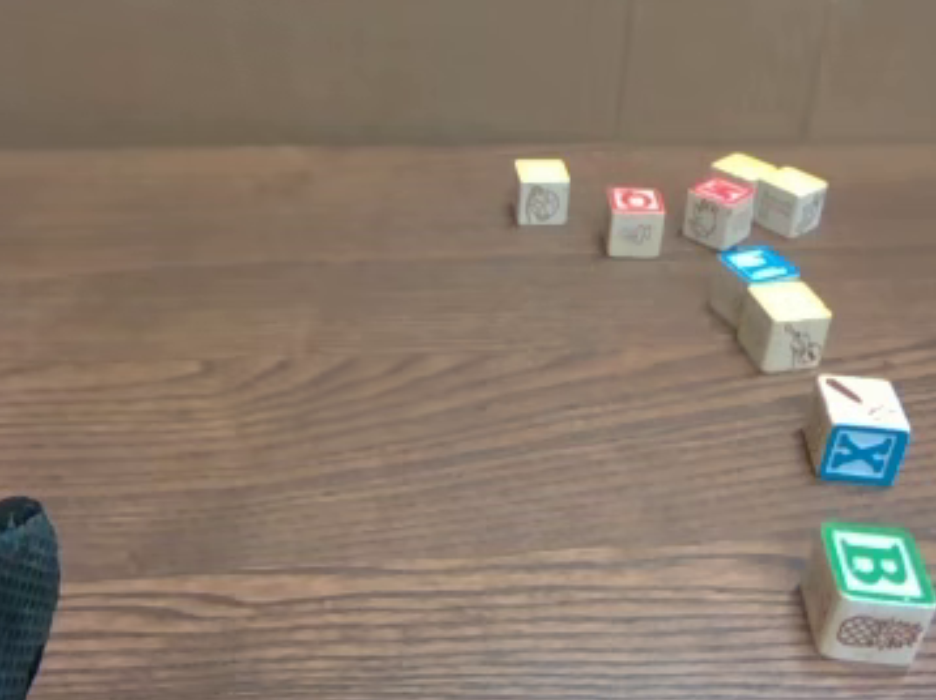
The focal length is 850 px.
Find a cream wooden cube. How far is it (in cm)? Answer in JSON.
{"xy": [785, 314], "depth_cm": 38.6}
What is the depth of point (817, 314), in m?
0.386
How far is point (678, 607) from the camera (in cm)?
28.4
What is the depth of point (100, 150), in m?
0.600
